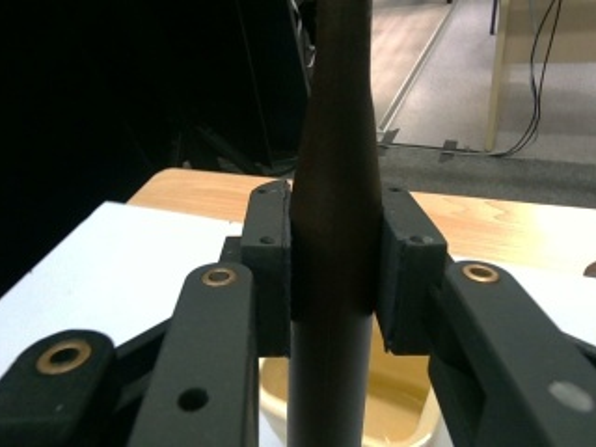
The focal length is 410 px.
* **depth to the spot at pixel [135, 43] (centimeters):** 122.1
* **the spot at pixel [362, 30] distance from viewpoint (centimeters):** 7.9
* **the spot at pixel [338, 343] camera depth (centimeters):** 9.2
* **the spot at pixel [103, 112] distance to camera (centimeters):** 119.5
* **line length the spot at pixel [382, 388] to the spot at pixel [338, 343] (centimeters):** 21.3
